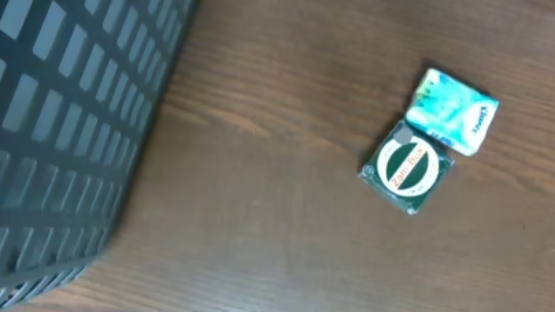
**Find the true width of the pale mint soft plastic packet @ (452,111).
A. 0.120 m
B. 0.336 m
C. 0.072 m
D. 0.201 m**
C

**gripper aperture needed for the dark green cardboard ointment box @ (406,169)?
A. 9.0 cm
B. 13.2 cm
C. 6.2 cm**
C

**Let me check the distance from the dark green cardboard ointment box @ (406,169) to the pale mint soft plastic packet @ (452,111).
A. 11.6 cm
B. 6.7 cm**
B

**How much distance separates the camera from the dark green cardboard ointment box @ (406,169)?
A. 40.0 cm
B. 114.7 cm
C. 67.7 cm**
A

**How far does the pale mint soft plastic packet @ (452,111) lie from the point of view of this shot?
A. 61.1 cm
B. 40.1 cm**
B

